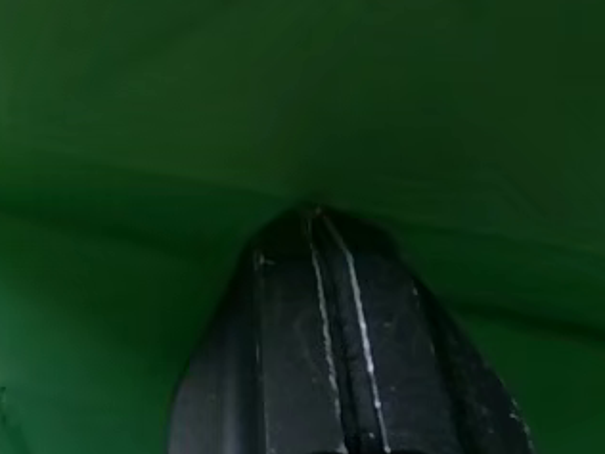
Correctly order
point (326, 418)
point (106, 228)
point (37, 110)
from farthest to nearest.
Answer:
point (106, 228), point (37, 110), point (326, 418)

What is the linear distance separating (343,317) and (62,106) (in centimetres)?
3.8

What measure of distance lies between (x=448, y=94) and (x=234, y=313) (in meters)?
0.03

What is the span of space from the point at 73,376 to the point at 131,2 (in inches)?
1.92

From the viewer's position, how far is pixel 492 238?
3.64 inches

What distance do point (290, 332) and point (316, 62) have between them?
26 millimetres

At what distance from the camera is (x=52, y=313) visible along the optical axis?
0.324ft

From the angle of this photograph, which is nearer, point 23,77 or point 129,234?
point 23,77

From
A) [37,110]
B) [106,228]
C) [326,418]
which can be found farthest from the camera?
[106,228]

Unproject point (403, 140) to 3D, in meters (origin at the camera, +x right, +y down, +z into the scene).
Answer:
(0.011, -0.009, 0.081)

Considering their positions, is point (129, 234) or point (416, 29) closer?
point (416, 29)

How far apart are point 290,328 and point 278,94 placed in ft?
0.08

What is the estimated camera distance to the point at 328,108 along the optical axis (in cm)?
7.8

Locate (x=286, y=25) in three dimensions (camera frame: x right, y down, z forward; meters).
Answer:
(-0.002, -0.019, 0.069)

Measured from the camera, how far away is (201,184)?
9.0 centimetres

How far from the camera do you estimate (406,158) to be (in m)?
0.08

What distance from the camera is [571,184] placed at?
8.3 cm

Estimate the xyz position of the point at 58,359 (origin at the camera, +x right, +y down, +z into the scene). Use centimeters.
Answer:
(-3.1, 1.7, 9.5)

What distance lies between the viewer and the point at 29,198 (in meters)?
0.10

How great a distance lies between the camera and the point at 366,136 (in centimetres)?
8.1

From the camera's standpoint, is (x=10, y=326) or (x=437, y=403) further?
(x=10, y=326)

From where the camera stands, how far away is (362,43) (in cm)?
7.0
